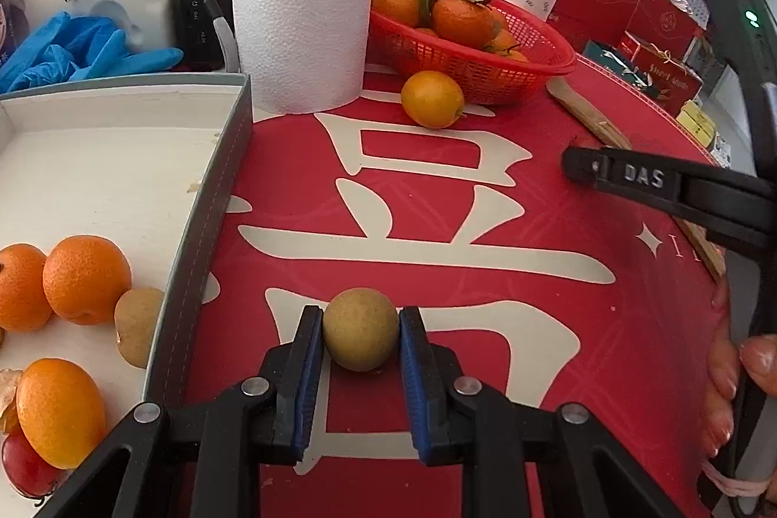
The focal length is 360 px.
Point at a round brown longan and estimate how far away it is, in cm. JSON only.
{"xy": [358, 336], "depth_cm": 10.3}
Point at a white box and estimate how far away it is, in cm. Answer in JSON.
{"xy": [73, 155], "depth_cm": 16.3}
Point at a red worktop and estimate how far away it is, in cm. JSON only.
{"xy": [485, 297], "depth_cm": 14.3}
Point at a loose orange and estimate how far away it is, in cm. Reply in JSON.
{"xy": [431, 97], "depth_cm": 18.4}
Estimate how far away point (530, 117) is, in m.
0.232
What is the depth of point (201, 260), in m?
0.122
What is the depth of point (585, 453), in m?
0.050
